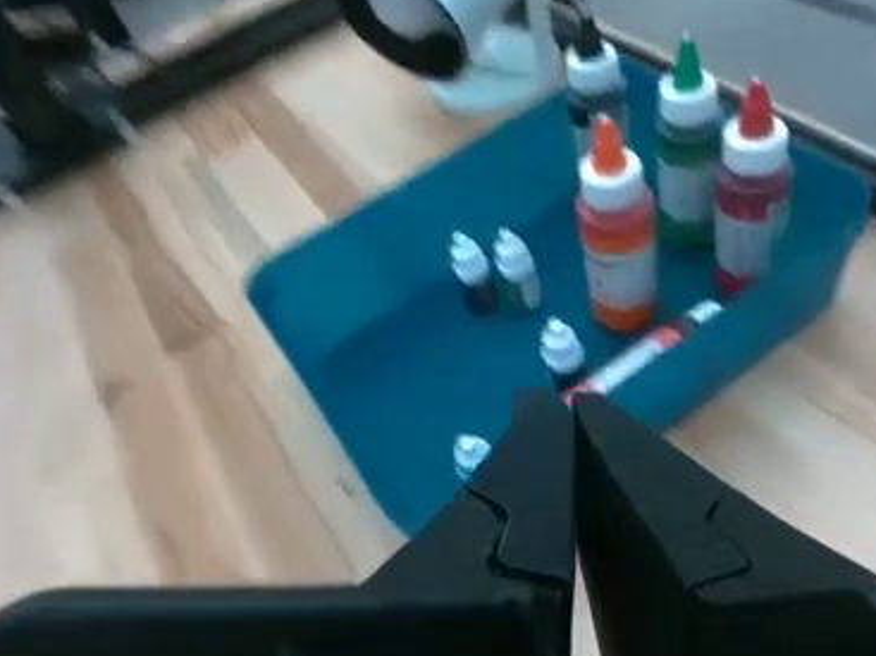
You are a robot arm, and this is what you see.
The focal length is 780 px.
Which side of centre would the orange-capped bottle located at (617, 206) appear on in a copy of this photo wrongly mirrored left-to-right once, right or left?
Left
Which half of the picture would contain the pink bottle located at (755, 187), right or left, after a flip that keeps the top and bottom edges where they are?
Left
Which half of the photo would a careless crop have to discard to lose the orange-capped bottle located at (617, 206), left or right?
Right
